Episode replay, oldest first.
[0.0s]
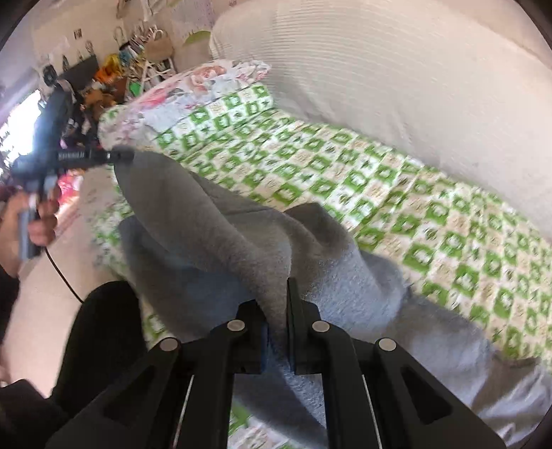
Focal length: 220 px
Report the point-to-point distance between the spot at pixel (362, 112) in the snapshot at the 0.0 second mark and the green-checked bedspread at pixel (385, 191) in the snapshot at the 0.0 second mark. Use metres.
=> 0.237 m.
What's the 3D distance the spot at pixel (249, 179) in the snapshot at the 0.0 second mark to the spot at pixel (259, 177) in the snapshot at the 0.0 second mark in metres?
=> 0.017 m.
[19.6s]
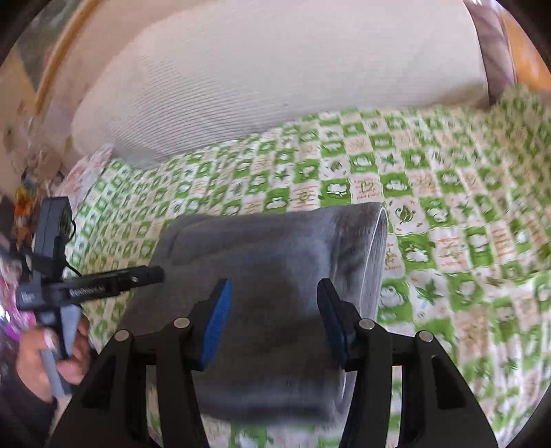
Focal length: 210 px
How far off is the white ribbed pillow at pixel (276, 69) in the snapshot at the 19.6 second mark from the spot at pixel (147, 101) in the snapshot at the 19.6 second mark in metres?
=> 0.365 m.
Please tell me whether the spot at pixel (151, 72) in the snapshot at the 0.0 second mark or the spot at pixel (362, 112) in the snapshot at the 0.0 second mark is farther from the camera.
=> The spot at pixel (151, 72) in the snapshot at the 0.0 second mark.
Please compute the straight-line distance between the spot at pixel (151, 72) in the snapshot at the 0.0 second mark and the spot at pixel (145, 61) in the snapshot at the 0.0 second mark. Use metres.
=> 0.123 m.
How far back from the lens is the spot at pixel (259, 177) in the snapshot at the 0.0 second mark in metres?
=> 0.388 m.
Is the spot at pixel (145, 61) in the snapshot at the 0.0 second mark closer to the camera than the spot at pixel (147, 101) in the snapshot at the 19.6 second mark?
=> No.
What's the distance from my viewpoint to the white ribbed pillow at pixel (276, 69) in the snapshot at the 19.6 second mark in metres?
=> 0.370 m.
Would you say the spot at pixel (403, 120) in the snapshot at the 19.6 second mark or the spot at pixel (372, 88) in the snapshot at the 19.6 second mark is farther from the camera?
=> The spot at pixel (372, 88) in the snapshot at the 19.6 second mark.
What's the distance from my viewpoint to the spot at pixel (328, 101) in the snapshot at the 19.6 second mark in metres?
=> 0.407 m.
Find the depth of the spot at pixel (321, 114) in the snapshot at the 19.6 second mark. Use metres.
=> 0.386 m.
